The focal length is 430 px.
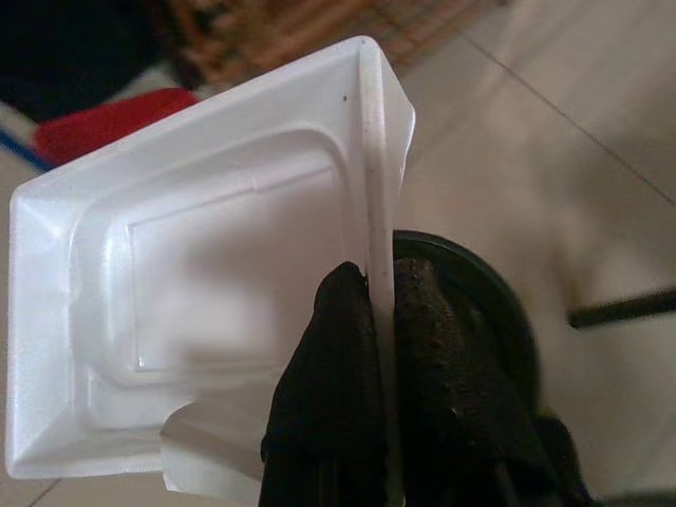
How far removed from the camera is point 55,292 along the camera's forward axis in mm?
171

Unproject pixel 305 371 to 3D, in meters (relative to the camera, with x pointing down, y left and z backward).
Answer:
(0.018, 0.005, -0.065)

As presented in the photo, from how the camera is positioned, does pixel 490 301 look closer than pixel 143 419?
No

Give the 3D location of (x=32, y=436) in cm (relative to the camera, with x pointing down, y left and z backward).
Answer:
(6.9, 11.6, -15.8)

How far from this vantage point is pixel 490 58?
75.5 cm

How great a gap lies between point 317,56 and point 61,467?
161 mm

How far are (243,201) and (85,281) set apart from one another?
80 mm

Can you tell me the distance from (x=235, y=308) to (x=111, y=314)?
0.065 m

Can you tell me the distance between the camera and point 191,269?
16.2cm

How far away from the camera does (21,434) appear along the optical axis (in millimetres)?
156

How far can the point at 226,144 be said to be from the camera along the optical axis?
137 mm

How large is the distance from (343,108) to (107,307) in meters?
0.131

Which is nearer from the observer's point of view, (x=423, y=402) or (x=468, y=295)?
(x=423, y=402)

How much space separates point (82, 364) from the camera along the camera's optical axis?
17.1cm

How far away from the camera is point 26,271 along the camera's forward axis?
0.167 m

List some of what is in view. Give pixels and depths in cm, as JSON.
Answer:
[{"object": "white foam tray", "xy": [200, 306], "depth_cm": 15.7}, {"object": "black rubbish bin", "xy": [480, 306], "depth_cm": 47.6}]

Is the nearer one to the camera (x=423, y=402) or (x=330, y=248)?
(x=423, y=402)

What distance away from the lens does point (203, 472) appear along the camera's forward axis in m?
0.089
